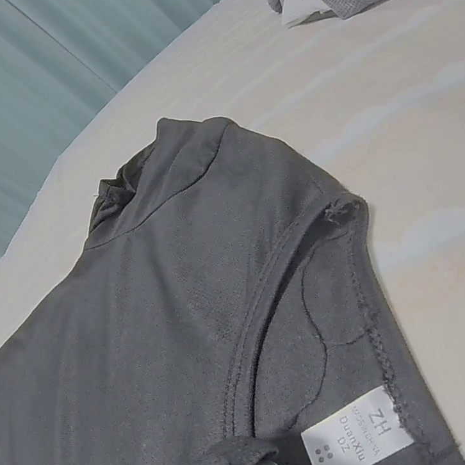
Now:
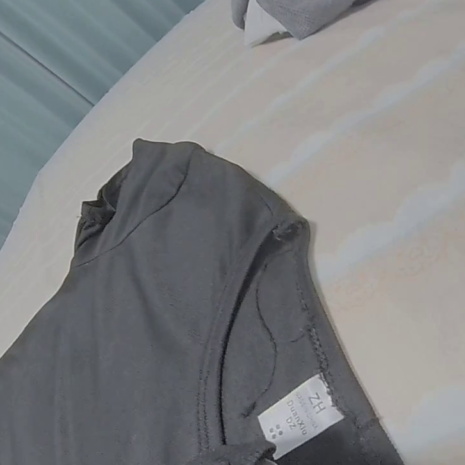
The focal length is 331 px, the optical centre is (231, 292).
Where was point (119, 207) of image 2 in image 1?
[140, 187]
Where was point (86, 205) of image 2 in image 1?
[104, 184]
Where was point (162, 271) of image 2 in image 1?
[186, 255]
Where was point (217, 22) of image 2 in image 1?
[250, 7]
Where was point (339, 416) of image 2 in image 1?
[408, 440]
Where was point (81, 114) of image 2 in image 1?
[105, 98]
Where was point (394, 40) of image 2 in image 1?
[452, 20]
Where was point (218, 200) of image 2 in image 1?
[255, 178]
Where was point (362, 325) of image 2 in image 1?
[435, 327]
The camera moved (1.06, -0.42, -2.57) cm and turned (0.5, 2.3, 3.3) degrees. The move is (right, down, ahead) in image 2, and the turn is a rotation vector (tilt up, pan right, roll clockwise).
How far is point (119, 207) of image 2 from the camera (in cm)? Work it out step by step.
Match in image 1: (140, 187)
Lens distortion: too large to triangulate
Estimated depth ≈ 32.1 cm
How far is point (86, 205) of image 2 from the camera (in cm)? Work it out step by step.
Match in image 1: (104, 184)
Lens distortion: too large to triangulate
Estimated depth ≈ 32.3 cm
